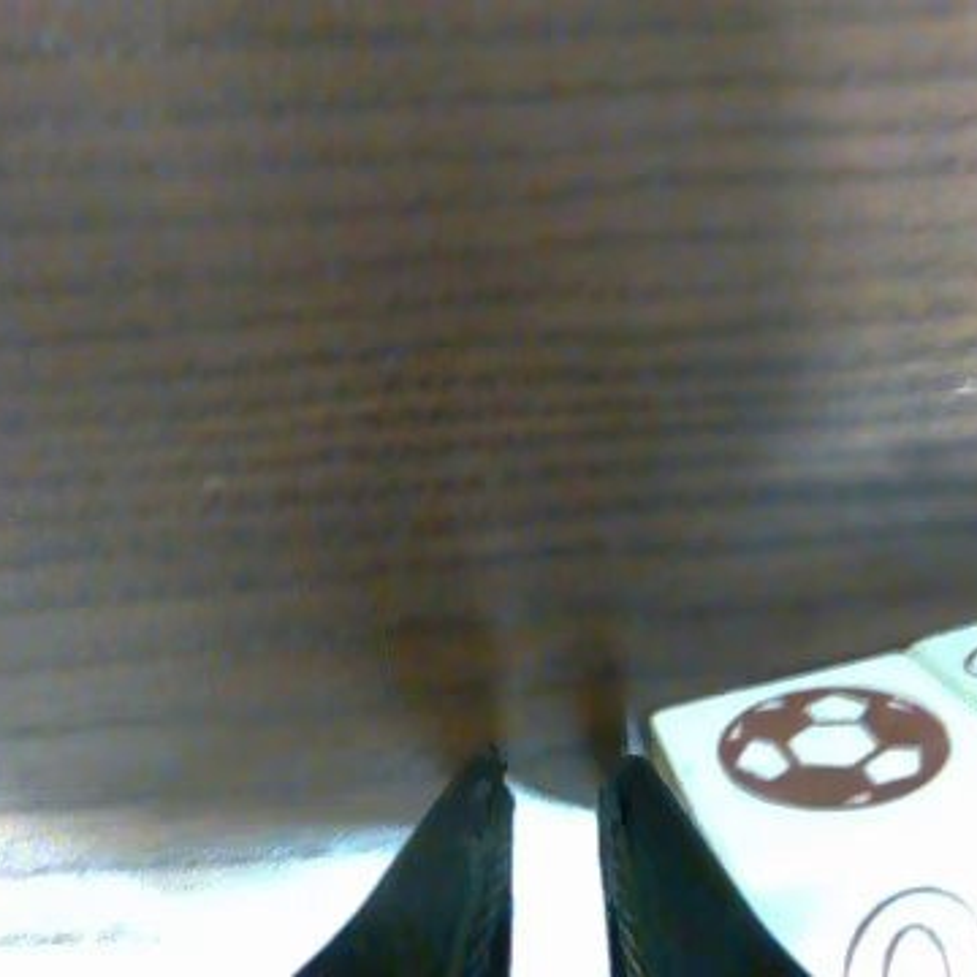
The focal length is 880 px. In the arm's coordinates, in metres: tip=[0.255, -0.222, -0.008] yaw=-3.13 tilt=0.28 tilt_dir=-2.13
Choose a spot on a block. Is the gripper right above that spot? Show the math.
Block: pixel (896, 837)
Going straight down, the gripper lands at: (542, 783)
Error right in the picture ~ 0.027 m
Error up in the picture ~ 0.008 m (measured in the arm's xy plane; from this camera angle, the point appears below the landing spot)
Picture right, in the arm's axes = (cos(yaw), sin(yaw)) = (cos(-3.13), sin(-3.13)) = (-1.000, -0.012)
Picture up, in the arm's axes = (-sin(yaw), cos(yaw)) = (0.012, -1.000)
Move = error right * picture right + error up * picture up = 0.027 * (-1.000, -0.012) + 0.008 * (0.012, -1.000) = (-0.027, -0.008) m
Target = tip + move = (0.255, -0.222) + (-0.027, -0.008) = (0.228, -0.230) m
Distance to move = sqrt((-0.027)**2 + (-0.008)**2) = 0.028 m
Lined up (within 0.02 m)? 0.028 >= 0.02, so no
